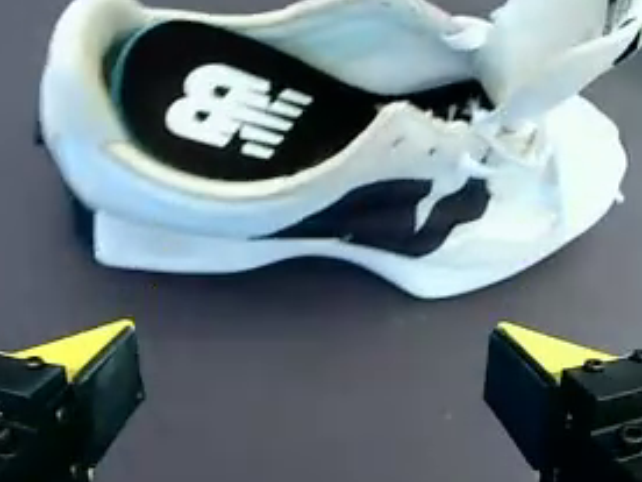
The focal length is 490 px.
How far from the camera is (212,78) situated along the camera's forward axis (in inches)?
6.40

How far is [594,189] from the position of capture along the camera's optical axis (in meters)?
0.222

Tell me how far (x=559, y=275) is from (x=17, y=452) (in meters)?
0.276

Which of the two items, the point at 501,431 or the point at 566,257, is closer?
the point at 501,431

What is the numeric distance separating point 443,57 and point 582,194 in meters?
0.104

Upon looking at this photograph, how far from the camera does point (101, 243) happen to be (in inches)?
8.07

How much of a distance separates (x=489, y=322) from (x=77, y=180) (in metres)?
0.206

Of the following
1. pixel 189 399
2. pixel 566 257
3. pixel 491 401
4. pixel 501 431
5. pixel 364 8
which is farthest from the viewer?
pixel 566 257

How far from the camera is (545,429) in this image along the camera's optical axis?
0.086m

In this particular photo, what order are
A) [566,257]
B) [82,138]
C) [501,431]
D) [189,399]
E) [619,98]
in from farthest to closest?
[619,98] → [566,257] → [501,431] → [189,399] → [82,138]

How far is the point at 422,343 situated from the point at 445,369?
0.018 metres

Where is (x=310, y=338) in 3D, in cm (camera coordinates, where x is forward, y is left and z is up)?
(22.8, 0.5, -4.6)

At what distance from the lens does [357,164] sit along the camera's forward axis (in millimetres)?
150

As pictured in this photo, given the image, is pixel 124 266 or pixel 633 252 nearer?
pixel 124 266

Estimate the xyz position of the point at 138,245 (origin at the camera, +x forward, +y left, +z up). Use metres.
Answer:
(0.208, 0.081, -0.004)

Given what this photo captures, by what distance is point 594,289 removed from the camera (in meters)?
0.267

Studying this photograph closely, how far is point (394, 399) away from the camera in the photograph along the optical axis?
0.228 m

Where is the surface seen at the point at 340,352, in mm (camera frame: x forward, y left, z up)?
(229, -9, -53)

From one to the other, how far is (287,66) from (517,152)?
10.0 centimetres

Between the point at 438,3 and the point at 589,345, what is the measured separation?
249 millimetres

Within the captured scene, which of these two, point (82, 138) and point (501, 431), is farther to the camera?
point (501, 431)

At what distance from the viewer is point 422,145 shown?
15.4 centimetres

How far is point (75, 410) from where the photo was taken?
7.8cm
